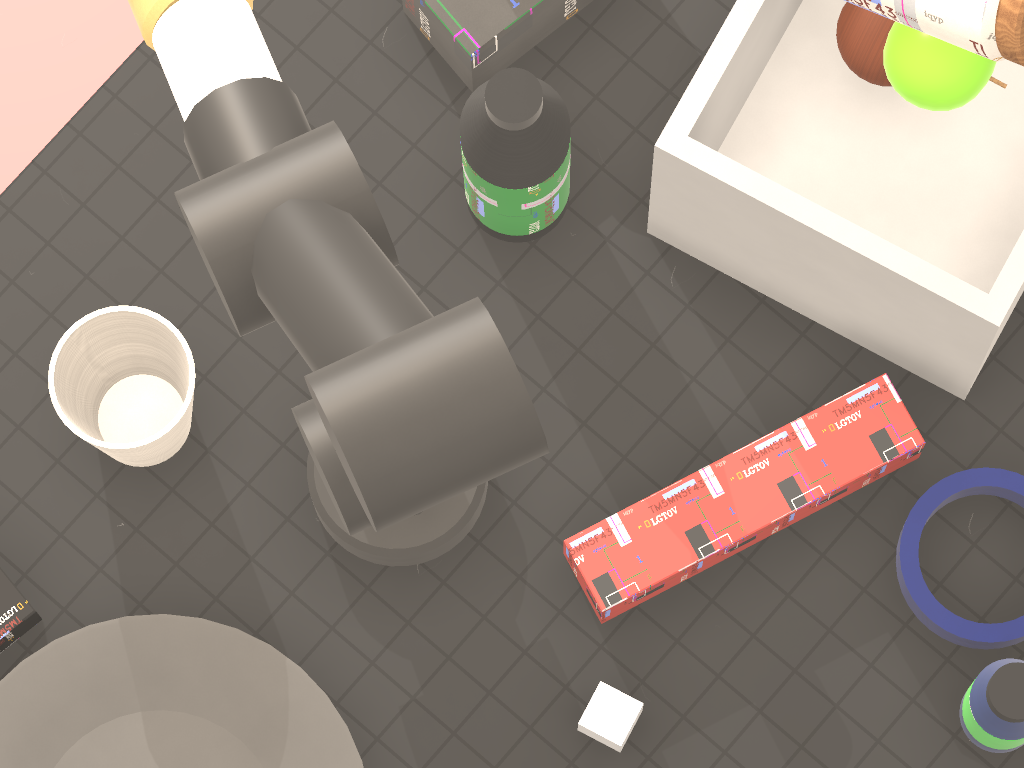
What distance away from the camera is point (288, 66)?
214.3cm

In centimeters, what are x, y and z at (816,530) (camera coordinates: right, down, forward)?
(16.7, 8.1, 207.9)

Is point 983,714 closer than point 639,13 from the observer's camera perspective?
Yes

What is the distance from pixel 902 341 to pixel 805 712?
20.8 cm

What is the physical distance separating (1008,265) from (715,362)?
0.222m

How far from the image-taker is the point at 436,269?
2.115 meters

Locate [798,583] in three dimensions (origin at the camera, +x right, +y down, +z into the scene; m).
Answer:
(0.157, 0.109, 2.073)

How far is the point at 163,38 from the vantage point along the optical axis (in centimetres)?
181.2

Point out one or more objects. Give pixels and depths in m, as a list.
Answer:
- cube (610, 716): 2.031 m
- box (743, 498): 2.042 m

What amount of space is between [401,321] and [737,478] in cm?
45.3

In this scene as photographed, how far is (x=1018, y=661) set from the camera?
6.550 feet

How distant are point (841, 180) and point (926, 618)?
255 mm

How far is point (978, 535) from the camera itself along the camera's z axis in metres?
2.077

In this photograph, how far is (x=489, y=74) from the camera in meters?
2.127

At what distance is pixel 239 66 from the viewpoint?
178.6cm

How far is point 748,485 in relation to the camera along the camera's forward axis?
80.45 inches
